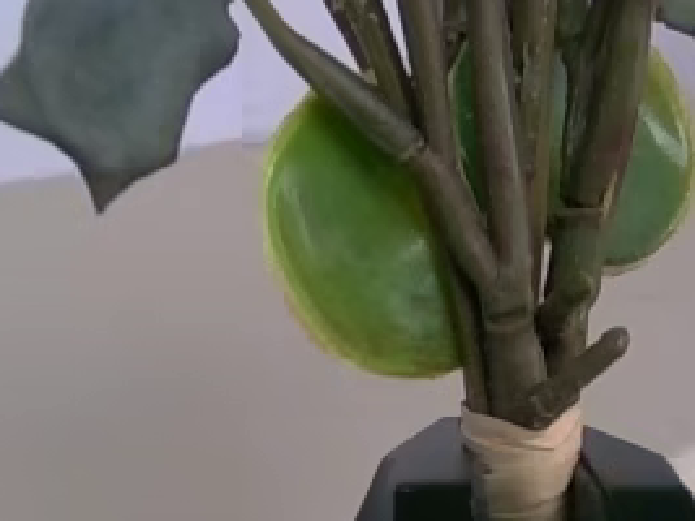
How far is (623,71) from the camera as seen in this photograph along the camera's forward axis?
8.4 centimetres

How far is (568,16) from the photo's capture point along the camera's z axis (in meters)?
0.086

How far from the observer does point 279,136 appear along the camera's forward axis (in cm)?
8.9

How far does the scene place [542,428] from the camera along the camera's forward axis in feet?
0.278

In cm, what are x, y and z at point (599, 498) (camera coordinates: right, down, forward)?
(2.0, 1.9, 8.0)

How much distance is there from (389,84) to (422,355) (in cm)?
2.2

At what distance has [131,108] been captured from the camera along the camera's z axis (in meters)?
0.081

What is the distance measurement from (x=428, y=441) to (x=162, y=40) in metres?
0.040

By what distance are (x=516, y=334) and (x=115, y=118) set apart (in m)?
0.036

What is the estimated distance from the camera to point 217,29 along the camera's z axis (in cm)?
8.2

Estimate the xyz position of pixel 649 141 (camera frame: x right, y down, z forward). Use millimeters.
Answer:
(28, -11, 93)

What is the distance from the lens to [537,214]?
83 mm

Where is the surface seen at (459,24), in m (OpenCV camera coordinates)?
(0.009, -0.018, 0.083)

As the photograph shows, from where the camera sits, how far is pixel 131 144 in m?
0.081

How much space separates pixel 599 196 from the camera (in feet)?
0.275
